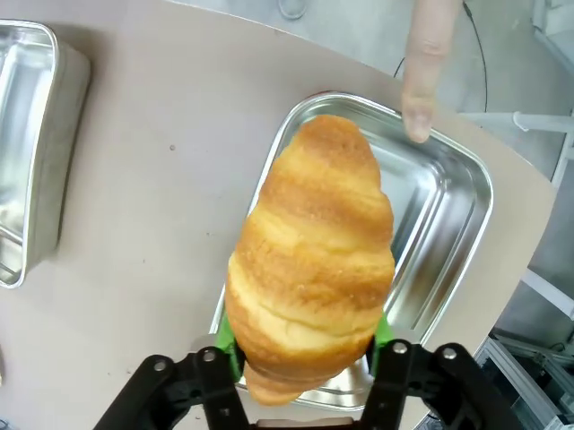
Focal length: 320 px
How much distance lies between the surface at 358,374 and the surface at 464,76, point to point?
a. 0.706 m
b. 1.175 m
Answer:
b
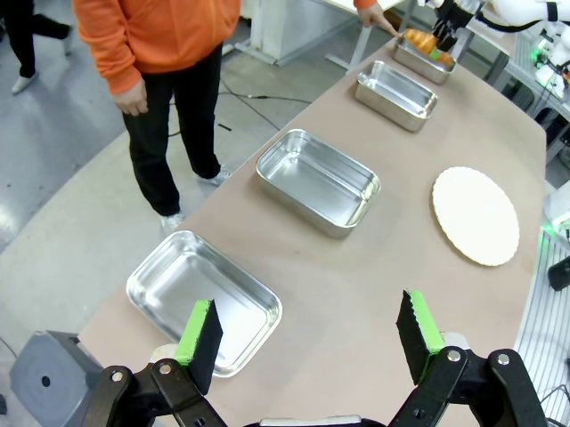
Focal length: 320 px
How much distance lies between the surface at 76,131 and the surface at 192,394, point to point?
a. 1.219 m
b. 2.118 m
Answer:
b
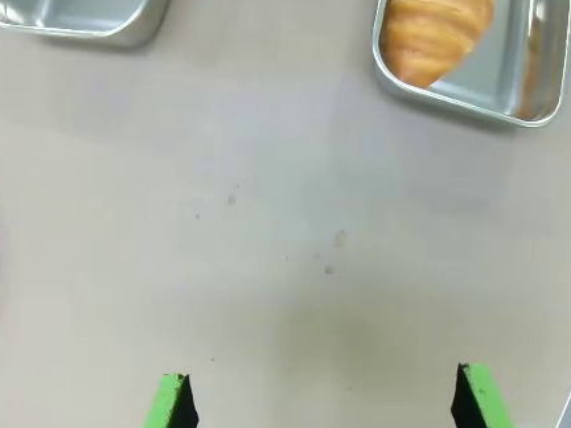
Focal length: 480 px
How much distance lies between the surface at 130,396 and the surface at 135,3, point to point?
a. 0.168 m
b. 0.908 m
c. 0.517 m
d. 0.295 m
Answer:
d
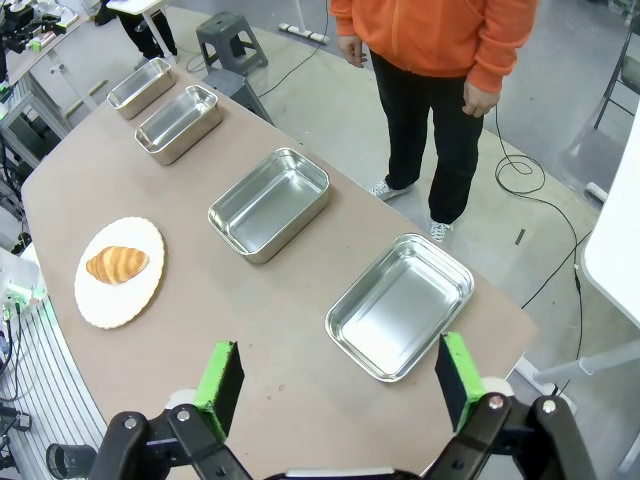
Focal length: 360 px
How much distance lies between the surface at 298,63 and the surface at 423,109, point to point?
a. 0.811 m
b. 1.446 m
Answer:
b
